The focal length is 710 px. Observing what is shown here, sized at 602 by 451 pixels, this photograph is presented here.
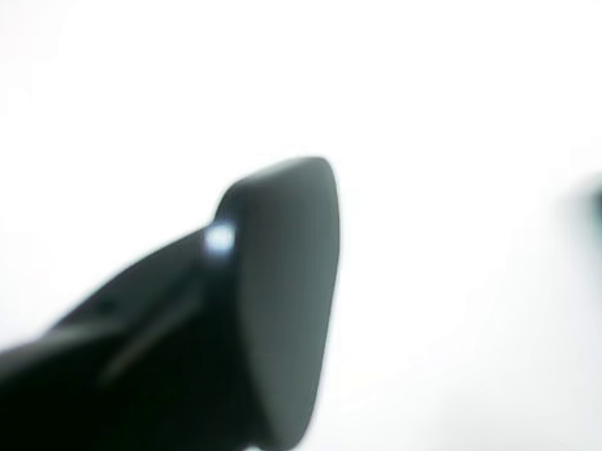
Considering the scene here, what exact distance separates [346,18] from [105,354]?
0.593 ft

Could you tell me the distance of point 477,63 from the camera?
0.730ft

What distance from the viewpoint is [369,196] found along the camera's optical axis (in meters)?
0.215

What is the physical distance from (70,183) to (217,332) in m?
0.161

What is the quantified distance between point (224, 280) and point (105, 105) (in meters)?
0.170

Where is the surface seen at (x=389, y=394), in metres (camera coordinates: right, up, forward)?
(0.024, -0.047, 0.196)

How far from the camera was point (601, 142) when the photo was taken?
0.676ft

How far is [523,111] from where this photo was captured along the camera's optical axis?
0.214 m

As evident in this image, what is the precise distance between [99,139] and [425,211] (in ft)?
0.323

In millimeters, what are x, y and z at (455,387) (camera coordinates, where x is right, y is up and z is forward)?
(42, -45, 192)

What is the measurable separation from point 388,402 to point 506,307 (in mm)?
42

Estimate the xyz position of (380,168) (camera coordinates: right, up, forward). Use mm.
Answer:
(24, 17, 217)

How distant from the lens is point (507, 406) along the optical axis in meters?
0.187

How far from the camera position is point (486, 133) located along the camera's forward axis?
21.4 cm

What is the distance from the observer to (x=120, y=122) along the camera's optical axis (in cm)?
23.7

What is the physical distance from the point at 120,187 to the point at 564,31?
0.474 feet

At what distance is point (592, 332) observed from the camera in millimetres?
188

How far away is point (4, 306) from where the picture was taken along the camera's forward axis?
22.6 centimetres
